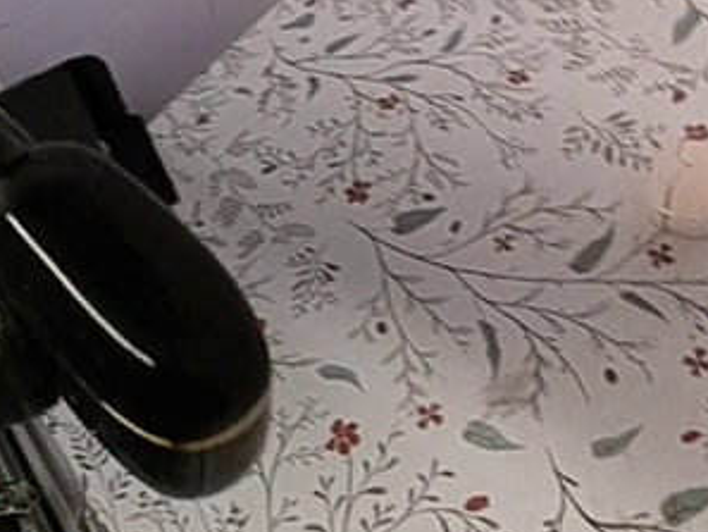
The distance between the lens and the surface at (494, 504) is 0.36 m.
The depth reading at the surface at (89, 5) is 0.65 m.
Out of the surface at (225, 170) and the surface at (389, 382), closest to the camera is the surface at (389, 382).
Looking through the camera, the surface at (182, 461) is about 0.10 m away.
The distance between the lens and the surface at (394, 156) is 0.51 m.
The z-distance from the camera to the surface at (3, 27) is 0.61 m.
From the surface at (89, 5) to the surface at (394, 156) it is 0.32 m.
